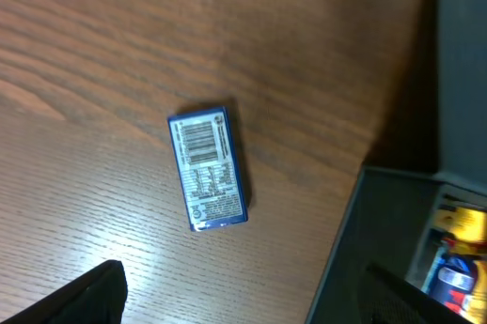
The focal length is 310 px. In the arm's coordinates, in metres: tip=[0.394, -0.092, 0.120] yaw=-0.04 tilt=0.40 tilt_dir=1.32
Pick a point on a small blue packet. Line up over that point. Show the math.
Small blue packet: at (200, 128)
Where the gripper would land: (224, 210)
Error right in the picture ≈ -0.015 m
Error up in the picture ≈ 0.052 m
Picture right, in the arm's axes = (cos(yaw), sin(yaw)) = (cos(-0.04), sin(-0.04)) = (0.999, -0.040)
Picture up, in the arm's axes = (-sin(yaw), cos(yaw)) = (0.040, 0.999)
Move = error right × picture right + error up × picture up = -0.015 × (0.999, -0.040) + 0.052 × (0.040, 0.999) = (-0.013, 0.053) m
Goal = tip + move = (0.394, -0.092) + (-0.013, 0.053) = (0.381, -0.039) m
Length of the move = √((-0.013)² + 0.053²) = 0.055 m
Already lined up (within 0.02 m)? 0.055 ≥ 0.02, so no
